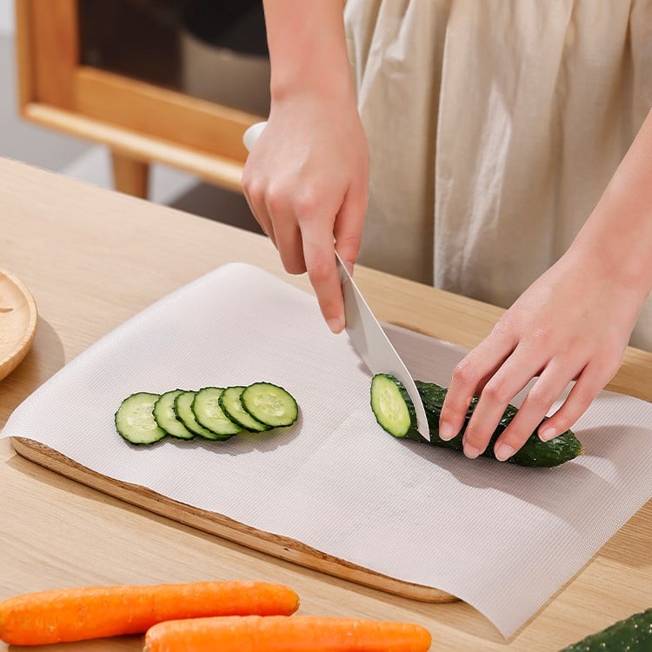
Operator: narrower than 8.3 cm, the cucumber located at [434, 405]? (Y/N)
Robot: Y
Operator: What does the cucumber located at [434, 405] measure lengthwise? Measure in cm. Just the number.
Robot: 13.9
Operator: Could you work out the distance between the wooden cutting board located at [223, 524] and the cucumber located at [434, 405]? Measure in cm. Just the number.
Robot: 15.9
